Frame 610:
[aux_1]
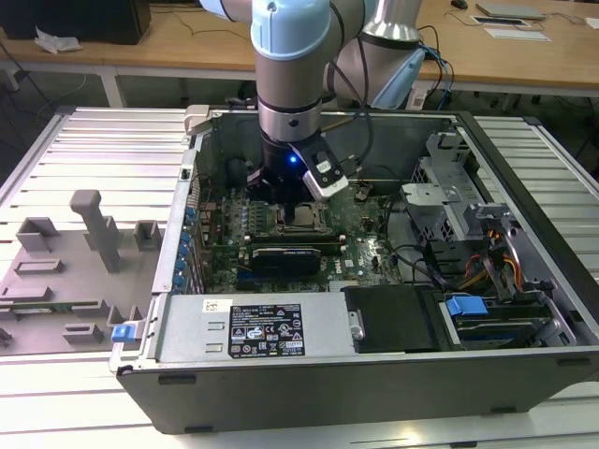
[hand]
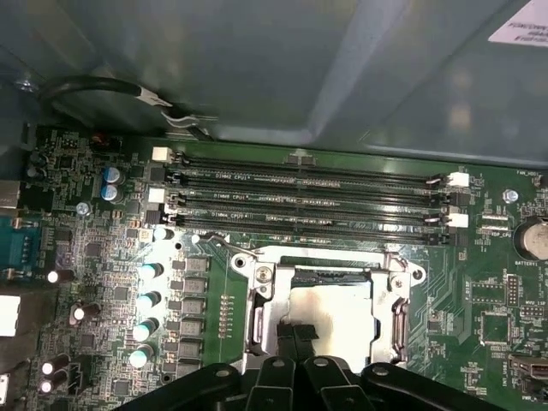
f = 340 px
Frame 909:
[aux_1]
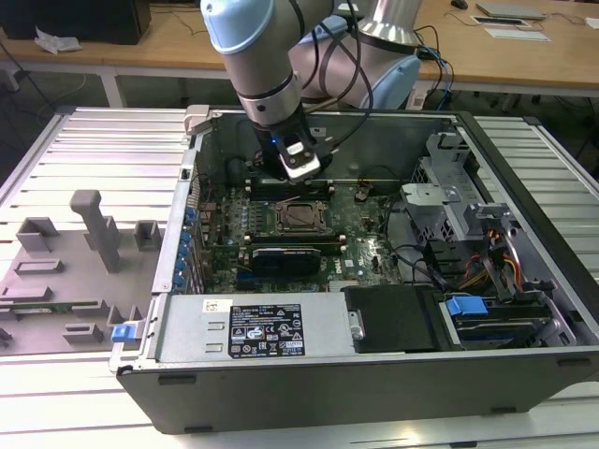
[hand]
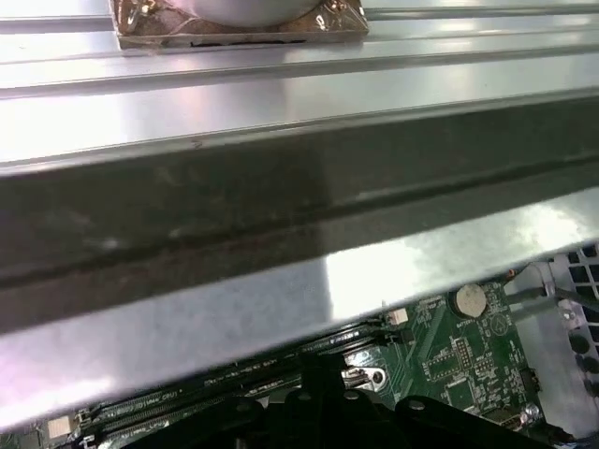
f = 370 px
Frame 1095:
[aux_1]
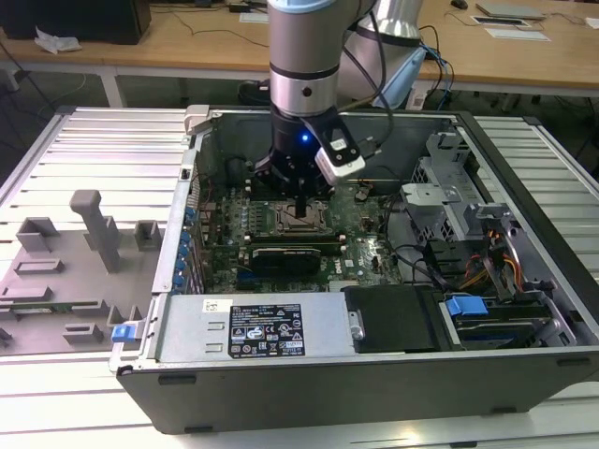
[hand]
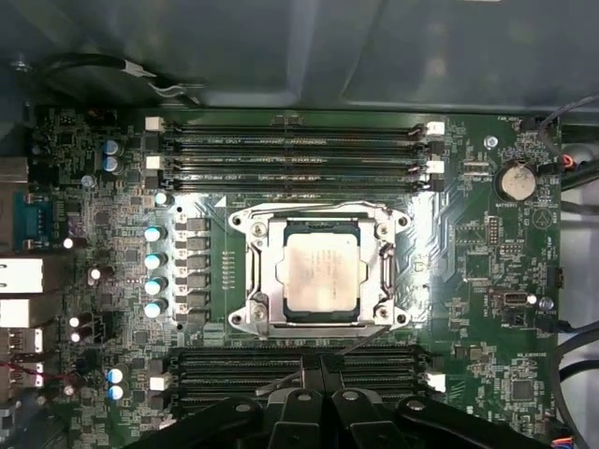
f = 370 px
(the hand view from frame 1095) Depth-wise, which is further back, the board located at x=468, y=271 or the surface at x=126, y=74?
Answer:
The board located at x=468, y=271 is deeper.
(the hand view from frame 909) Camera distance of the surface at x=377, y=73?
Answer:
That's 25.5 centimetres.
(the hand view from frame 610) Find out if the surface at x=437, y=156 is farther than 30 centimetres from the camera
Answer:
no
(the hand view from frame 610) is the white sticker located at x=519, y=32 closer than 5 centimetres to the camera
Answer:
no
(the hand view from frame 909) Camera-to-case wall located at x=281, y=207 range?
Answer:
Roughly 3.4 centimetres from the viewpoint.
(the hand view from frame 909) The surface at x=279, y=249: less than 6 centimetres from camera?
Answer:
yes
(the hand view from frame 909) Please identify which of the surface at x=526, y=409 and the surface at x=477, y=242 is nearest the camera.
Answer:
The surface at x=477, y=242 is closer to the camera.
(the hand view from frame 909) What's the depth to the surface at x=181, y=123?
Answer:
Depth: 21.1 centimetres.
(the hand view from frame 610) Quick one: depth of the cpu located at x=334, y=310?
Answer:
Somewhere near 16.9 centimetres.
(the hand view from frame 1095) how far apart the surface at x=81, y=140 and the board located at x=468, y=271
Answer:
My estimate is 23.2 centimetres.
